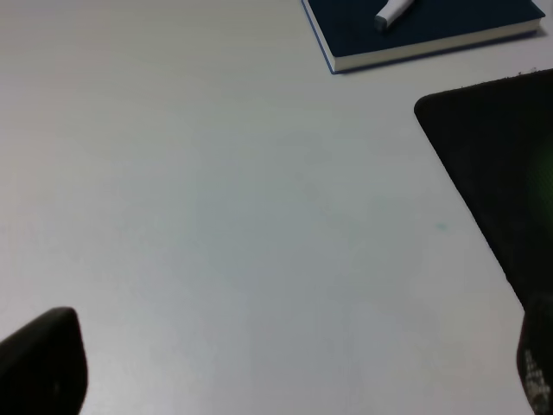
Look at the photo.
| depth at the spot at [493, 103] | 473 mm |
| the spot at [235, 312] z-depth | 378 mm |
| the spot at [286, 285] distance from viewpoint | 388 mm |
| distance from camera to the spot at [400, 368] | 354 mm |
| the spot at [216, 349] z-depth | 364 mm |
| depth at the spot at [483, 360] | 356 mm |
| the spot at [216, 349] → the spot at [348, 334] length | 92 mm |
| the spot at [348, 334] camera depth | 368 mm |
